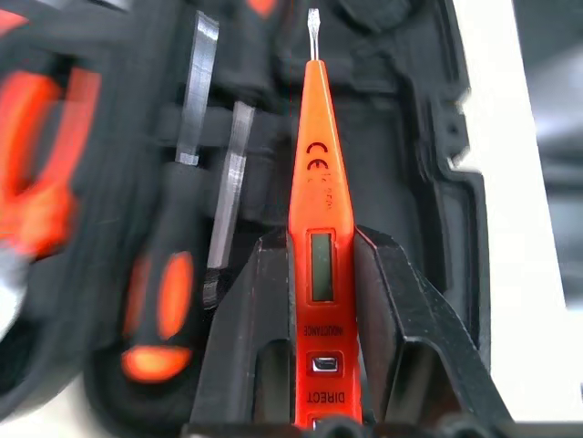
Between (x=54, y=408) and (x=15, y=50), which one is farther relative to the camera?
(x=15, y=50)

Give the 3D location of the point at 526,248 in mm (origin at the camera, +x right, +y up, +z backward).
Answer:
(107, -13, -161)

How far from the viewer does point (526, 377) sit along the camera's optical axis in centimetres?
14.3

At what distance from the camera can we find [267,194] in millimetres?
154

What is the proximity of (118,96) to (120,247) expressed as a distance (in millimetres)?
72

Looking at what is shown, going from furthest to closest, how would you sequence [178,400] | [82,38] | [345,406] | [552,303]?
[82,38], [552,303], [178,400], [345,406]

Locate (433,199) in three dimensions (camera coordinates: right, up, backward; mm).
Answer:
(59, 8, -149)

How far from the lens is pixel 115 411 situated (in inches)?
4.76

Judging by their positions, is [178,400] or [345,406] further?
[178,400]

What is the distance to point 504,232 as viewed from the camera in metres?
0.164

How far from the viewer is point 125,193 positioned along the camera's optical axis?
0.146 meters

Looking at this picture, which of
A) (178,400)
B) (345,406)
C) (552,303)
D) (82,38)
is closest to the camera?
(345,406)

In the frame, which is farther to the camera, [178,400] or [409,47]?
[409,47]

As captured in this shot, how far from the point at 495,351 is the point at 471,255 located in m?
0.046

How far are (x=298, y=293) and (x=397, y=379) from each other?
3.1cm

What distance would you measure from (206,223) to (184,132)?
0.045 m

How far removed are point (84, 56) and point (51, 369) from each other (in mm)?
148

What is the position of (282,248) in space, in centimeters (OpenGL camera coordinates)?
(-0.2, -0.6, -8.0)

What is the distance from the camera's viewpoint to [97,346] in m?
0.128

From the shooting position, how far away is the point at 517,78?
194 mm

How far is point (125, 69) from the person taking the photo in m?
0.169

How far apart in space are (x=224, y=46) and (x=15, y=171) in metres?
0.113

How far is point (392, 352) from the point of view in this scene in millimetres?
60
